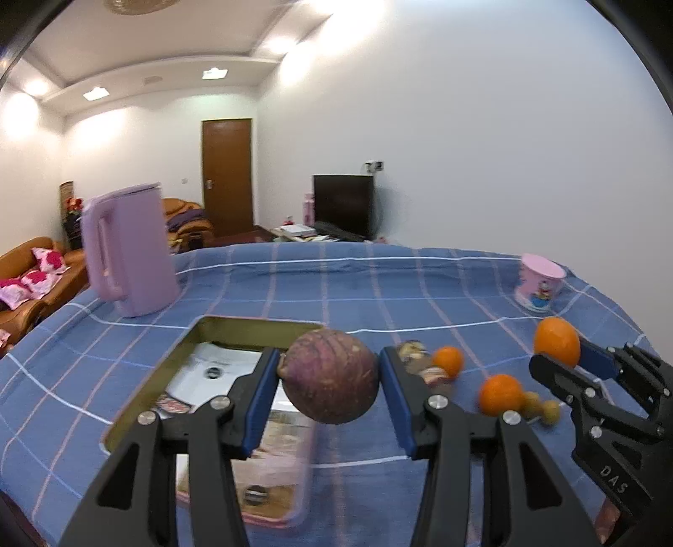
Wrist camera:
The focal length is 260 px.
Input: Check whether the distance from the camera to pixel [383, 193] exceeds 3m. (yes/no)
Output: no
Input: distance camera pixel [462, 461]
Measure in m.
Output: Roughly 0.05m from the viewpoint.
Input: From the camera, how far is pixel [283, 447], in m?
Output: 0.18m from the camera.
Input: Answer this for the image: pixel [413, 221] closer to the camera than pixel [341, 116]? (yes/no)
Output: yes
Input: For this image, determine the depth of pixel [430, 184]. Measure in m.
Output: Roughly 1.31m from the viewpoint.
